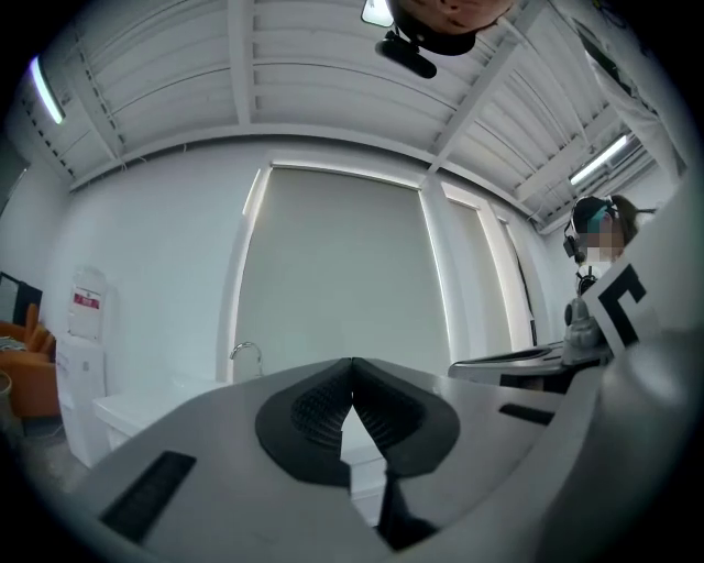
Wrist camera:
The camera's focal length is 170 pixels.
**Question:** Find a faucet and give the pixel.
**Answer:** (245, 344)

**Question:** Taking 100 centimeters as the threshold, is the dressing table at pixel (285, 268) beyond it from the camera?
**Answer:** Dressing table not found

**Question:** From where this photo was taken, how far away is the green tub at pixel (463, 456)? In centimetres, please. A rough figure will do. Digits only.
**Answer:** Not visible

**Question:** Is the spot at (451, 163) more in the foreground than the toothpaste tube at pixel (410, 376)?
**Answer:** No toothpaste tube in view

